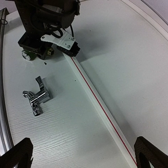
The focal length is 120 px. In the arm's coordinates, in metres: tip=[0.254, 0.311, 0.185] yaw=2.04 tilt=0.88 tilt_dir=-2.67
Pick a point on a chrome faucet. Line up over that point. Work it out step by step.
Chrome faucet: at (36, 99)
Spot straight below the gripper: (85, 138)
Error right in the image ≈ -0.120 m
Error up in the image ≈ 0.091 m
Image right, in the arm's axes = (cos(yaw), sin(yaw)) = (cos(2.04), sin(2.04)) = (-0.452, 0.892)
Image up, in the arm's axes = (-sin(yaw), cos(yaw)) = (-0.892, -0.452)
Move = error right × image right + error up × image up = -0.120 × (-0.452, 0.892) + 0.091 × (-0.892, -0.452) = (-0.027, -0.148) m
Target = tip + move = (0.254, 0.311) + (-0.027, -0.148) = (0.227, 0.163) m
Distance to move = √((-0.027)² + (-0.148)²) = 0.150 m
Lined up already (within 0.02 m)? 0.150 ≥ 0.02, so no
